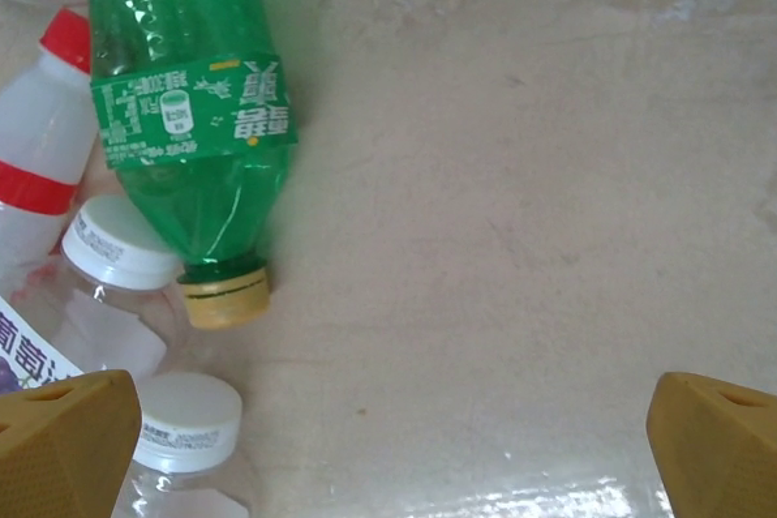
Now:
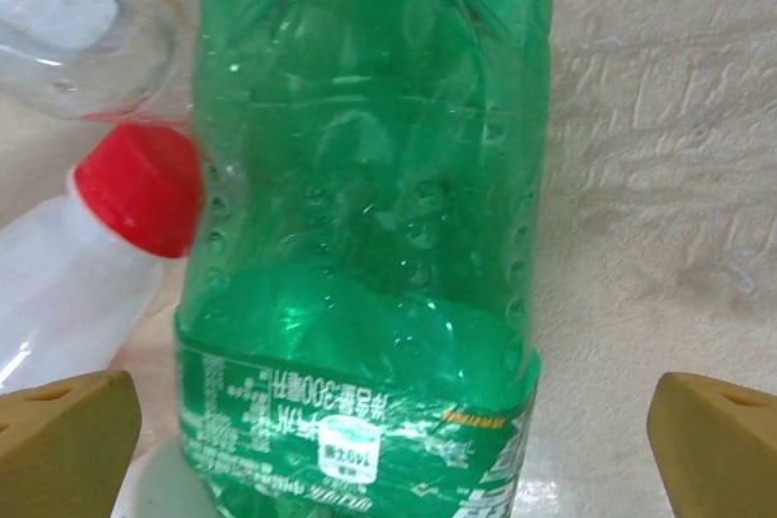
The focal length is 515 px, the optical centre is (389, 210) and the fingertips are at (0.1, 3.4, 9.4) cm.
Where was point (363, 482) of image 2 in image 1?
[188, 129]
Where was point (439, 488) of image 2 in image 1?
[223, 116]
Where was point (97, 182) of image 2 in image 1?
[57, 40]
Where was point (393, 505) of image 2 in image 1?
[206, 140]
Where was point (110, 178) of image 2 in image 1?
[63, 36]
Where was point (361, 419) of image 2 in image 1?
[177, 89]
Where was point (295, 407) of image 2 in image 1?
[147, 97]
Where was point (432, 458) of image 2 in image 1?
[213, 97]
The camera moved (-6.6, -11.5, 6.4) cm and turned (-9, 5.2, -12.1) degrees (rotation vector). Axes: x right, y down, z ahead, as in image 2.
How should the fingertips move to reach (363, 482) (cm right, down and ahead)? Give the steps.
In image 1: (188, 129)
Lens distortion: small
Without the rotation = (188, 129) rotated by (9, -5.2, 12.1) degrees = (154, -11)
Disparity in y = -11 - 482 = -493 px
Pixels from centre = -11 - 210 = -221 px
Depth = (focal length × move down - pixels from centre × move ahead) / disparity = (515 × (-11.5) - (-221) × 6.4) / (-493) = (-5922.5 - (-1414.4)) / (-493) = -4508.1 / (-493) = 9.1 cm
Right of the camera = (x - centre x) × depth / focal length = (363 - 389) × 9.1 / 515 = -0.5 cm
Down from the camera = (y - centre y) × depth / focal length = (482 - 210) × 9.1 / 515 = 4.8 cm
From the fingertips = (right, down, depth) - fingertips = (-0.5, 4.8, 9.1) - (0.1, 3.4, 9.4) = (-0.6, 1.4, -0.3) cm
Between the fingers? maybe
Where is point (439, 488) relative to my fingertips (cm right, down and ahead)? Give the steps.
In image 1: (223, 116)
Lens distortion: small
Without the rotation = (223, 116) rotated by (9, -5.2, 12.1) degrees = (195, -16)
Disparity in y = -16 - 488 = -504 px
Pixels from centre = -16 - 210 = -226 px
Depth = (focal length × move down - pixels from centre × move ahead) / disparity = (515 × (-11.5) - (-226) × 6.4) / (-504) = (-5922.5 - (-1446.4)) / (-504) = -4476.1 / (-504) = 8.9 cm
Right of the camera = (x - centre x) × depth / focal length = (439 - 389) × 8.9 / 515 = 0.9 cm
Down from the camera = (y - centre y) × depth / focal length = (488 - 210) × 8.9 / 515 = 4.8 cm
From the fingertips = (right, down, depth) - fingertips = (0.9, 4.8, 8.9) - (0.1, 3.4, 9.4) = (0.8, 1.4, -0.5) cm
Between the fingers? maybe
